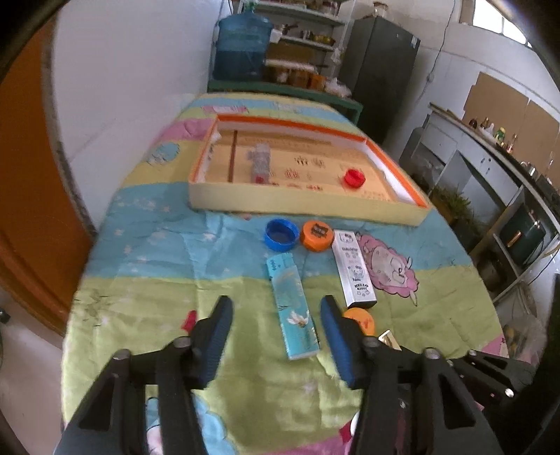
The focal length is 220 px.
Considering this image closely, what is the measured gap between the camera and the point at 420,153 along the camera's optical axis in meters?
1.227

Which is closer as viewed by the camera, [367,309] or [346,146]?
[367,309]

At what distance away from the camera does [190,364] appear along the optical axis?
0.215 feet

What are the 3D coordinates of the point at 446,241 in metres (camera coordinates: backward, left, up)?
(-0.258, -0.262, 0.005)

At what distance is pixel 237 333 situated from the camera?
0.133 m

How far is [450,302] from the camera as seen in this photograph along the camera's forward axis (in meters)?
0.182

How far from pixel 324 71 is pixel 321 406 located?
7.985 feet

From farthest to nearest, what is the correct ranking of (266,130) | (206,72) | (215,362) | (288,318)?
(206,72), (266,130), (288,318), (215,362)

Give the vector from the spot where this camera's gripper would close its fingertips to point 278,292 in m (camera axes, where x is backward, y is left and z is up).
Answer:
(-0.023, -0.001, 0.000)

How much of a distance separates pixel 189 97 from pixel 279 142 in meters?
0.396

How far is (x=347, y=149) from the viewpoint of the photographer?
373 mm

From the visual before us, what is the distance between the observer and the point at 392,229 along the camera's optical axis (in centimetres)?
23.9

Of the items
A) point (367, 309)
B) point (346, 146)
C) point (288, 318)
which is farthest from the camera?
point (346, 146)

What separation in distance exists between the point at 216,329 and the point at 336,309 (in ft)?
0.188

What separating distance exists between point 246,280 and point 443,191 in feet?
4.949

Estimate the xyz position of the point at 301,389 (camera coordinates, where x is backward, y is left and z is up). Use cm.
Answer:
(-11.6, -1.5, -9.4)

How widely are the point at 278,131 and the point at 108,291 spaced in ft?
1.179

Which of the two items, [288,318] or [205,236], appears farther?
[205,236]

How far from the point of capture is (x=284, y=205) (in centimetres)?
20.7

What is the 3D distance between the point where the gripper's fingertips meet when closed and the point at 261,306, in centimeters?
2.5

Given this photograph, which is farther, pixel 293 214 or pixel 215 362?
pixel 293 214

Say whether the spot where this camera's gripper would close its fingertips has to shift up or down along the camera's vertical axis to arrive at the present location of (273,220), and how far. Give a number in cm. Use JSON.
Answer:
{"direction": "up", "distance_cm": 5.6}

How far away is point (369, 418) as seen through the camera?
0.040 m

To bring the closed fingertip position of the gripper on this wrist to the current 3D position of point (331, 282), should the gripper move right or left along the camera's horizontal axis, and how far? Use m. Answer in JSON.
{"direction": "right", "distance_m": 0.045}

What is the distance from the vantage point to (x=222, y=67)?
74.4 centimetres

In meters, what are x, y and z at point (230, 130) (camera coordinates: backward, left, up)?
(-0.340, 0.083, 0.203)

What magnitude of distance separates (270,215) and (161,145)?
23.4cm
